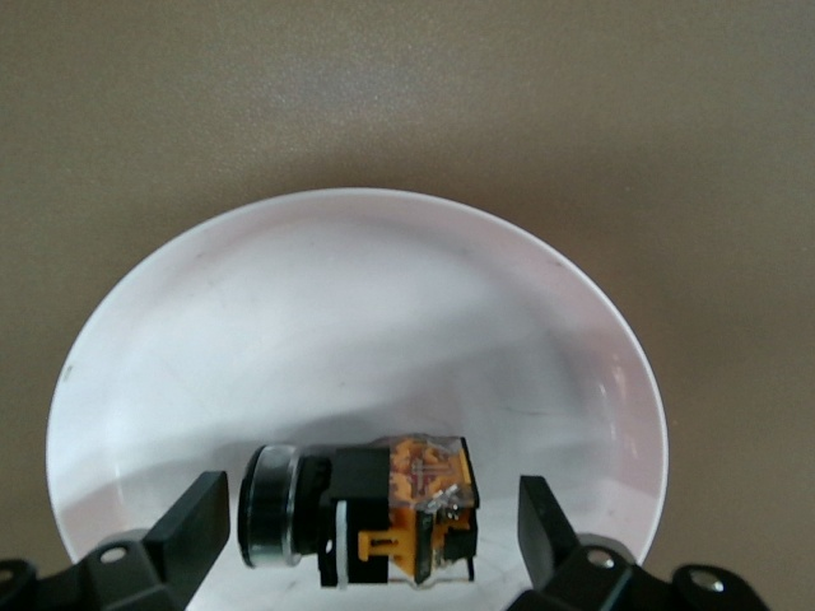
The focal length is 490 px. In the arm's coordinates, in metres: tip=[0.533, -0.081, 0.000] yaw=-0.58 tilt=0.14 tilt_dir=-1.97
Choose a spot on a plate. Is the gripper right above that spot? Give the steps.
Plate: at (335, 315)
Spot straight below the gripper: (378, 486)
Offset right in the image ~ -0.011 m
Offset up in the image ~ 0.059 m
Image right, in the arm's axes = (cos(yaw), sin(yaw)) = (cos(-0.58), sin(-0.58)) = (0.836, -0.548)
Image up, in the arm's axes = (-sin(yaw), cos(yaw)) = (0.548, 0.836)
Move = offset right * image right + offset up * image up = -0.011 * (0.836, -0.548) + 0.059 * (0.548, 0.836) = (0.023, 0.055) m
Goal = tip + move = (0.533, -0.081) + (0.023, 0.055) = (0.556, -0.026) m
Length of the move = sqrt(0.023**2 + 0.055**2) = 0.060 m
Lined up (within 0.02 m)? 0.060 >= 0.02, so no
